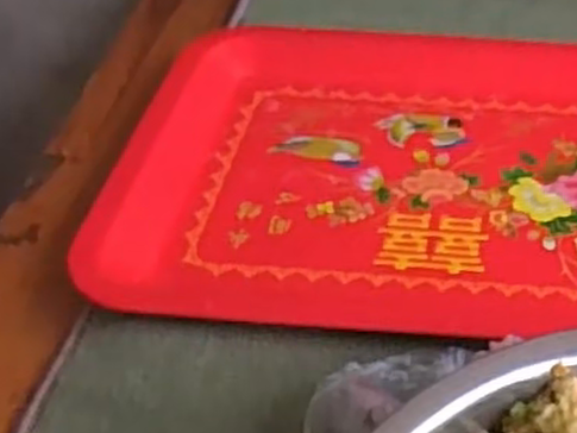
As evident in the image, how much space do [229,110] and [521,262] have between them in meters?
0.230

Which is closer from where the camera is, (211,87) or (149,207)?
(149,207)

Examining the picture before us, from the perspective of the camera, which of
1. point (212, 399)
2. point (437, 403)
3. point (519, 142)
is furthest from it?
point (519, 142)

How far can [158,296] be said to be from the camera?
0.496 metres

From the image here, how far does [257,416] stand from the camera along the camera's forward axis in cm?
43.8

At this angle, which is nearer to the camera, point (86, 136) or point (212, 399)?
point (212, 399)

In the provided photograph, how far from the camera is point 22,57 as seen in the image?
933mm

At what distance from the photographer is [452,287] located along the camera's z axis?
486 millimetres

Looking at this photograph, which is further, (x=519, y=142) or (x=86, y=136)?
(x=86, y=136)

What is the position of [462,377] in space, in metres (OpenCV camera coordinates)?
(0.068, 0.063, 0.350)

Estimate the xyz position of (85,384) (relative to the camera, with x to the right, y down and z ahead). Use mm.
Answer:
(-97, 82, 464)

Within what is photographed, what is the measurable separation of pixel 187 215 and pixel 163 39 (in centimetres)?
21.4

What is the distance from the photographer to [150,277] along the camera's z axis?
19.99 inches

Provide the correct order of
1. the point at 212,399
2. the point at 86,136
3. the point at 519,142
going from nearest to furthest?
1. the point at 212,399
2. the point at 519,142
3. the point at 86,136

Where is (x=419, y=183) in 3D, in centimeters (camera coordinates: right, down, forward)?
(8.0, -2.0, 55.3)

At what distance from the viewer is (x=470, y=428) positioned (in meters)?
0.355

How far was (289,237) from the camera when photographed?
20.94 inches

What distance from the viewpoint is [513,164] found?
0.561 m

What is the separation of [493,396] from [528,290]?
0.443 ft

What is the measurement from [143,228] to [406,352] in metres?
0.178

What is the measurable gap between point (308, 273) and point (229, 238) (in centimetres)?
5.6

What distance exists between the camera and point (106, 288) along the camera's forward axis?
49.6cm

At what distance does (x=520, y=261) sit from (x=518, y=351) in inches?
5.83
